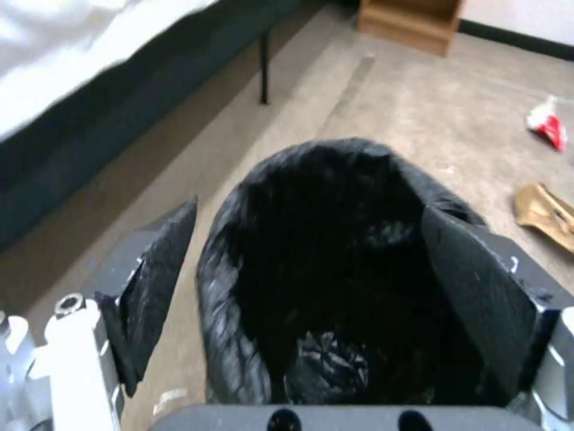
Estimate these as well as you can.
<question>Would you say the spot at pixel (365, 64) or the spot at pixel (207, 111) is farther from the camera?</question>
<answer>The spot at pixel (365, 64).</answer>
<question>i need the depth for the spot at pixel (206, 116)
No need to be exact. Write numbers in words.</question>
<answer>Eight hundred twenty-six millimetres.</answer>
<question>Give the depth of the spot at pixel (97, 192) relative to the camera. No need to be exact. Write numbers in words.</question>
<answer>Six hundred thirty-four millimetres.</answer>
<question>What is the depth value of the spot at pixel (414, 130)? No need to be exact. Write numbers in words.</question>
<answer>Eight hundred ninety-five millimetres.</answer>
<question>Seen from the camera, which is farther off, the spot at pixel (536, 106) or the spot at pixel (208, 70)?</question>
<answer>The spot at pixel (536, 106).</answer>
